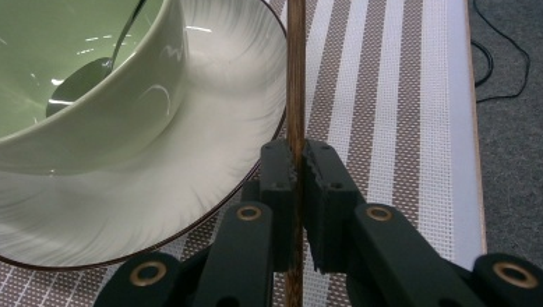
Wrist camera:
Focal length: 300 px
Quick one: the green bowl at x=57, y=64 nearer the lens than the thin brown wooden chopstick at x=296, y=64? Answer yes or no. no
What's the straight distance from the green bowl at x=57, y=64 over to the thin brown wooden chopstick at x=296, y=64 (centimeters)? approximately 15.7 cm
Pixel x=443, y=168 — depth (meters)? approximately 0.144 m
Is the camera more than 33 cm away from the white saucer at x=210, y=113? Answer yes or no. no
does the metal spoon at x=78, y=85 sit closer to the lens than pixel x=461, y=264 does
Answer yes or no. no
